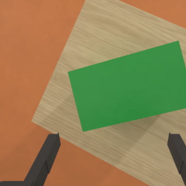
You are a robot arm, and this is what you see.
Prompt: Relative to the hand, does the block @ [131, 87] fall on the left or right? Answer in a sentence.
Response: I'm going with right.

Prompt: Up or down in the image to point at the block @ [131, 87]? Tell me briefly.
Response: Up in the wrist-cam view.

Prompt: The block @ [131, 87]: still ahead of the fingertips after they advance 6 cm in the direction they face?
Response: No

